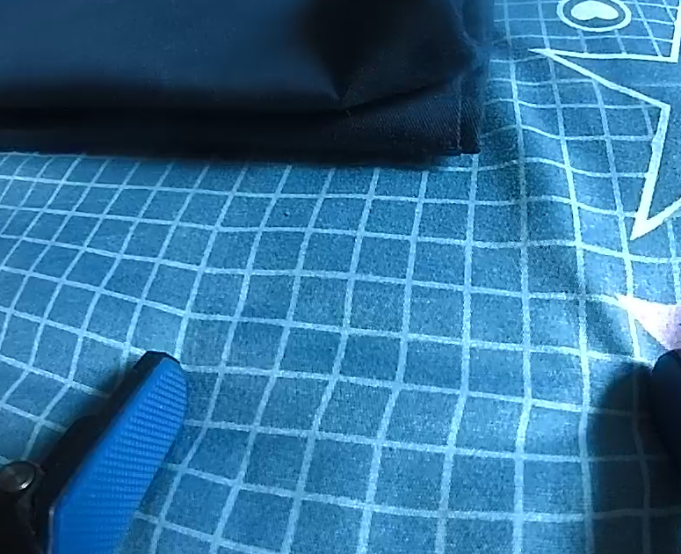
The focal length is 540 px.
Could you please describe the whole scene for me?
A dark, folded piece of cloth lies at the top of the view on a blue fabric printed with pale grid lines, a star-like outline and a small heart. Parts of a gripper show at the lower left and right edges, with a textured blue pad visible on the left one.
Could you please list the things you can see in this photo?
I can see a folded dark cloth item, a blue patterned fabric with a white grid, and the blue and black fingers of a gripper.
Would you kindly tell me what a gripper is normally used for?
A gripper is normally used for grasping, holding and moving objects.
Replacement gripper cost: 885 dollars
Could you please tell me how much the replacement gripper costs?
The replacement gripper costs 885 dollars.
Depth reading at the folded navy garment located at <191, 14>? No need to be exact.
~7 inches
